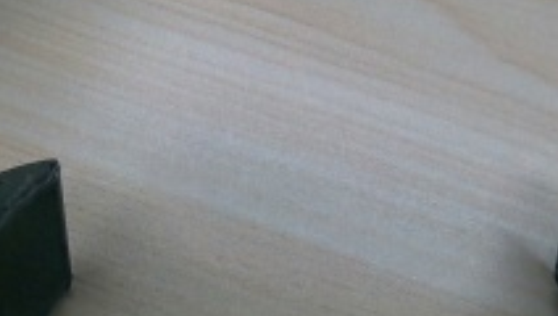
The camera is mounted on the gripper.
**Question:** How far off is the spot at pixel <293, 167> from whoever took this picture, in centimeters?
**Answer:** 11.2 centimeters

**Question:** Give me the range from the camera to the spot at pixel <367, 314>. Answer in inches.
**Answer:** 3.9 inches

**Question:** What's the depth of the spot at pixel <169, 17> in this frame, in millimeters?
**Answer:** 129 millimeters

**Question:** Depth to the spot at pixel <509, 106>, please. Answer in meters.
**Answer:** 0.119 meters

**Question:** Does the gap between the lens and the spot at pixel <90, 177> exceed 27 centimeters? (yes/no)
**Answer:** no

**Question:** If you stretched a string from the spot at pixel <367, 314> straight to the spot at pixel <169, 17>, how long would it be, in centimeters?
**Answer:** 7.7 centimeters

